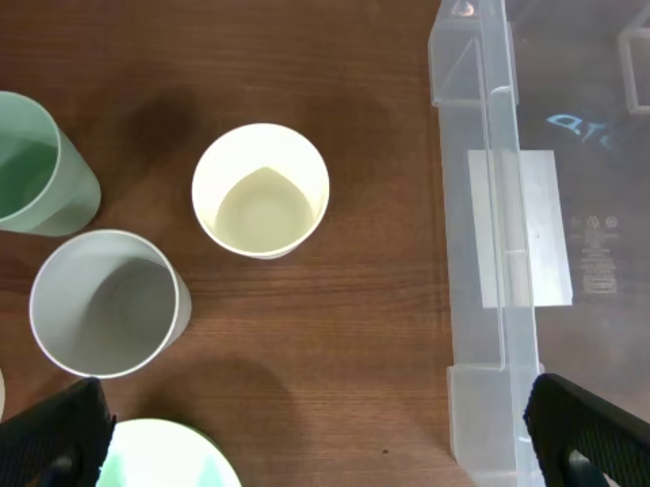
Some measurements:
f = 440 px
> If a pointer landed on the mint-green cup at column 4, row 177 when it was meant for the white plastic cup at column 260, row 177, which direction would correct it, left or right?
right
> Starting at the middle of the photo, does the path to the mint-green cup at column 4, row 177 head towards or away from the left border?
towards
> If you push the white plastic cup at column 260, row 177 sideways from its right side, as seen from the camera, does it move away from the gripper or toward the gripper?
away from the gripper
